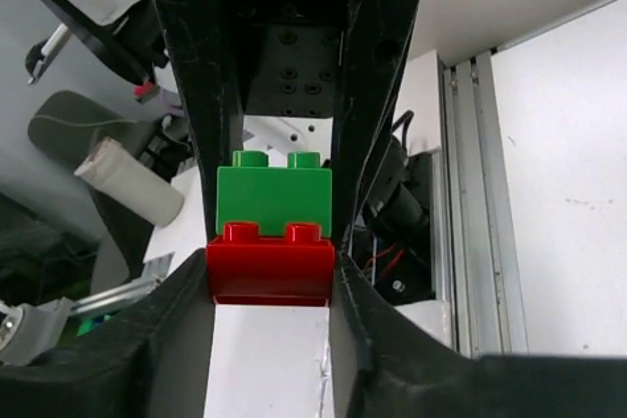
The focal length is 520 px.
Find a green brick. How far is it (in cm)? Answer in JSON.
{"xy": [271, 197], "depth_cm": 14.2}
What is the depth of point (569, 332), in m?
0.430
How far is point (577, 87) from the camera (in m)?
0.565
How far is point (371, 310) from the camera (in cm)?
9.7
